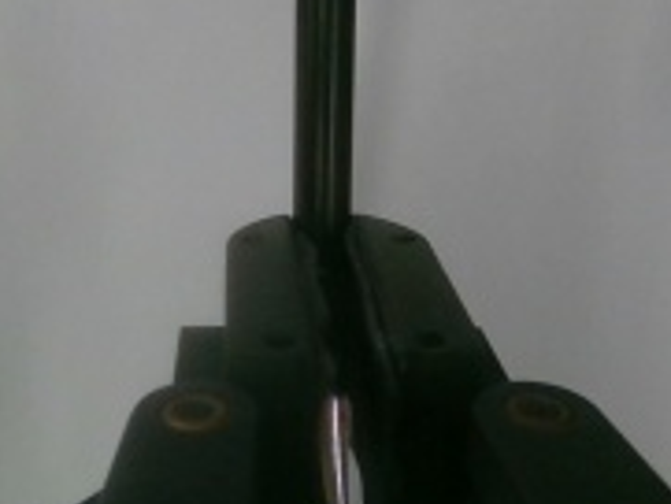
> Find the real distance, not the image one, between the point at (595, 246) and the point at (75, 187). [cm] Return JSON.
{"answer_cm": 13.1}
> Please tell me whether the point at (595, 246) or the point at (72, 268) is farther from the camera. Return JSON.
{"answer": "point at (595, 246)"}
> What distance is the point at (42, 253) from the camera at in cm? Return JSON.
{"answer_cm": 18.2}
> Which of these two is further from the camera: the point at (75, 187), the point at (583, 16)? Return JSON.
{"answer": "point at (583, 16)"}
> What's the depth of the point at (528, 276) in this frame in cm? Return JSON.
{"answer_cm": 20.8}
